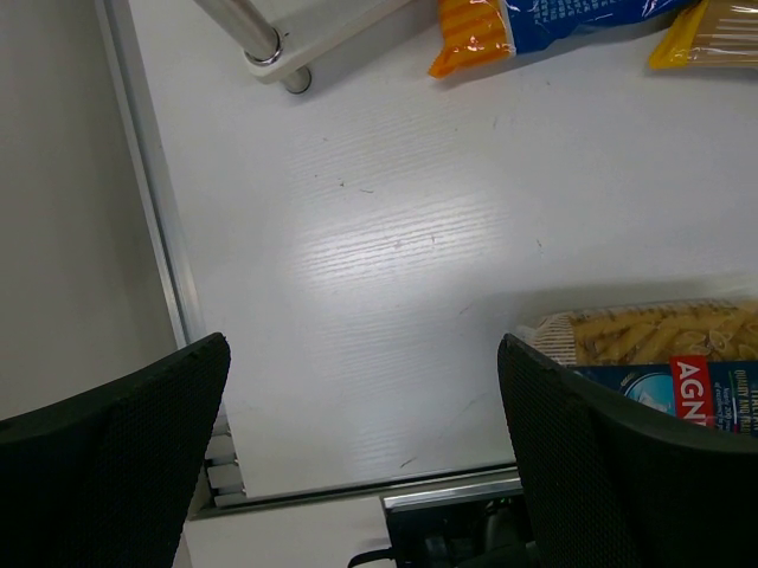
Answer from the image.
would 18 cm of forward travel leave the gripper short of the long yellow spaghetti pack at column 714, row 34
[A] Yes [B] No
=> A
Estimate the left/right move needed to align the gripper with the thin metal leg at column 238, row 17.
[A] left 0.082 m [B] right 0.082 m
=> A
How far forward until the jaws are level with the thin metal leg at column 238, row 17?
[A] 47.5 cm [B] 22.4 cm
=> B
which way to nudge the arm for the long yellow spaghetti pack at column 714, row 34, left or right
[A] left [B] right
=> B
